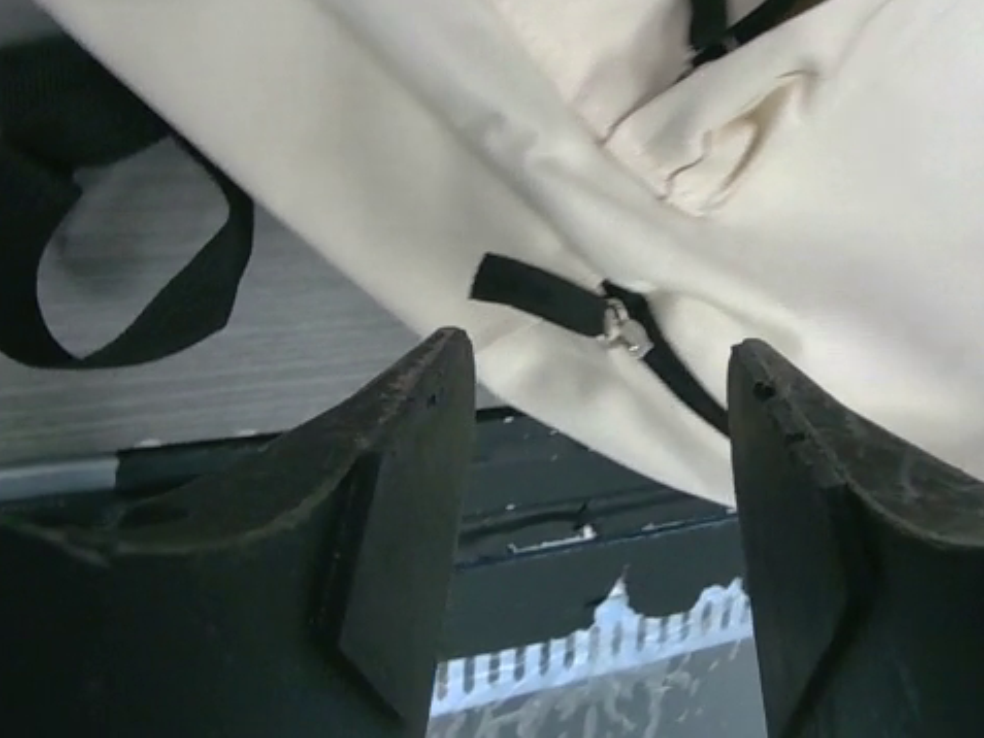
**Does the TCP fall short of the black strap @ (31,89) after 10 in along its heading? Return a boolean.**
false

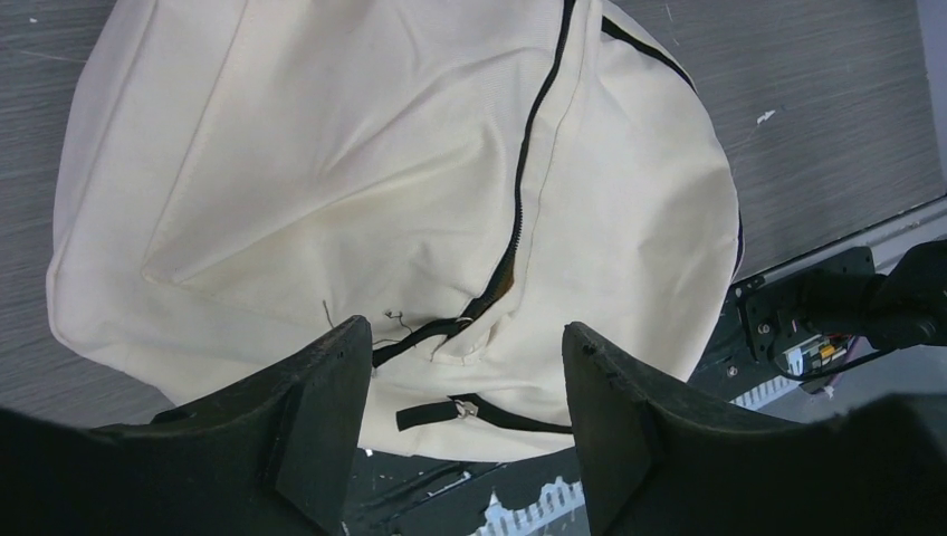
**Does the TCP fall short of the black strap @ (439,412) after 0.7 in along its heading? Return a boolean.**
true

